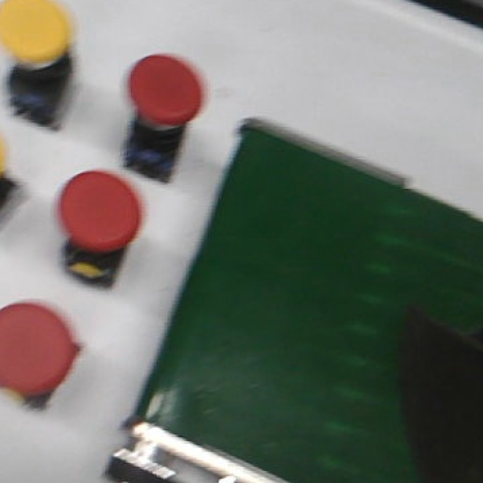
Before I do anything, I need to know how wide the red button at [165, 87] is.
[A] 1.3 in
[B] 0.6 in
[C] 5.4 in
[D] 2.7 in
[A] 1.3 in
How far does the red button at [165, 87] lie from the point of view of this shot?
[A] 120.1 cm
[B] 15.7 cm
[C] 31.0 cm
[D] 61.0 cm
[C] 31.0 cm
